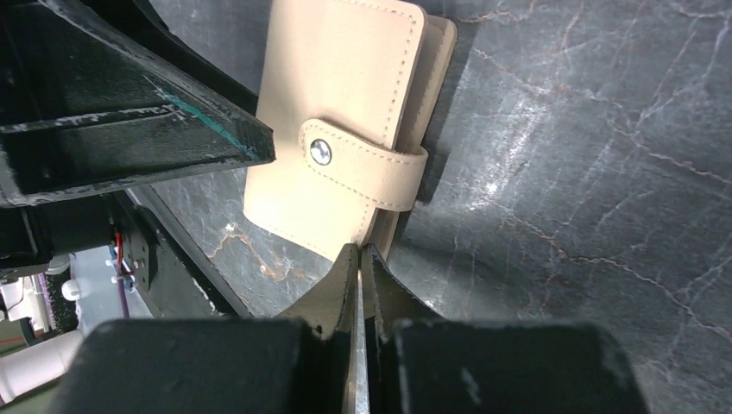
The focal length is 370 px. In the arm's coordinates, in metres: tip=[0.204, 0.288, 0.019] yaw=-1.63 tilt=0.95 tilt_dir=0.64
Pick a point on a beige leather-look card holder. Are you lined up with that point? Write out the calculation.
Beige leather-look card holder: at (359, 52)
Going straight down, the gripper lands at: (380, 244)
Error right in the image ~ 0.008 m, ignoring height (the point only appears left of the landing spot because of the viewpoint)
Error up in the image ~ 0.073 m
Image right, in the arm's axes = (cos(yaw), sin(yaw)) = (cos(-1.63), sin(-1.63)) = (-0.059, -0.998)
Image up, in the arm's axes = (-sin(yaw), cos(yaw)) = (0.998, -0.059)
Move = error right * image right + error up * image up = 0.008 * (-0.059, -0.998) + 0.073 * (0.998, -0.059) = (0.072, -0.012) m
Goal = tip + move = (0.204, 0.288) + (0.072, -0.012) = (0.276, 0.276) m
Distance to move = sqrt(0.072**2 + (-0.012)**2) = 0.073 m
Lined up (within 0.02 m)? 0.073 >= 0.02, so no
